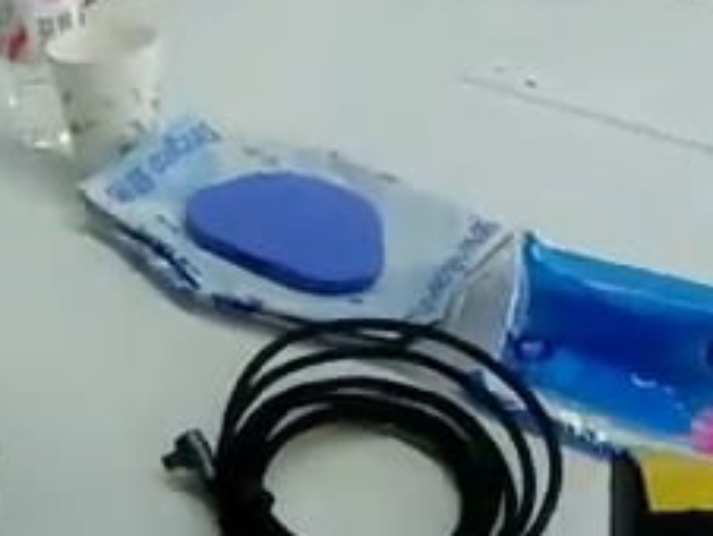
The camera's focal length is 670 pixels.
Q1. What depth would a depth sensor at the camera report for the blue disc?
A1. 33.2 centimetres

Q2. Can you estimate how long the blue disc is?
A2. 10.7 centimetres

